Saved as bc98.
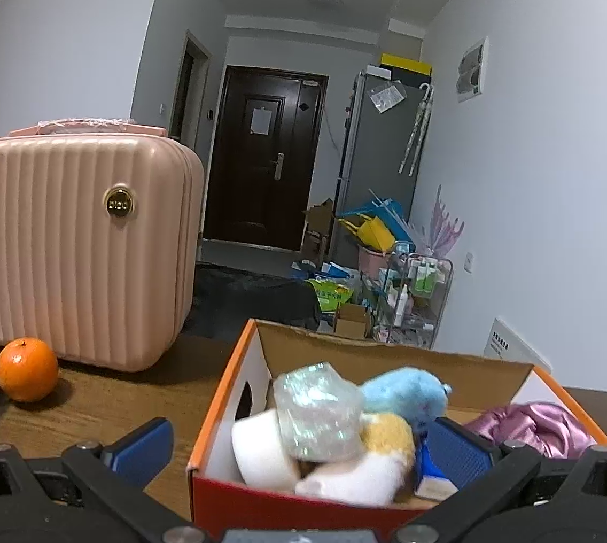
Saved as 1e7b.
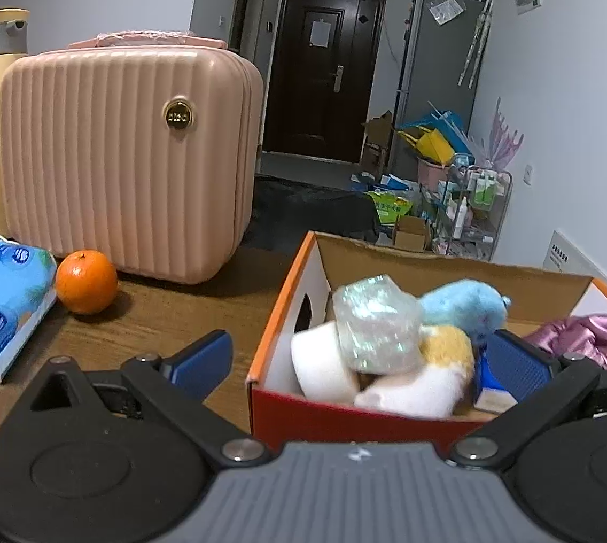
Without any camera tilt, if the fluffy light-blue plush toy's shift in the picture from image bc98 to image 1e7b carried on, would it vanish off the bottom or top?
top
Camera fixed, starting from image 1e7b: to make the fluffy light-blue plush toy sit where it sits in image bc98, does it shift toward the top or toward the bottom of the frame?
toward the bottom
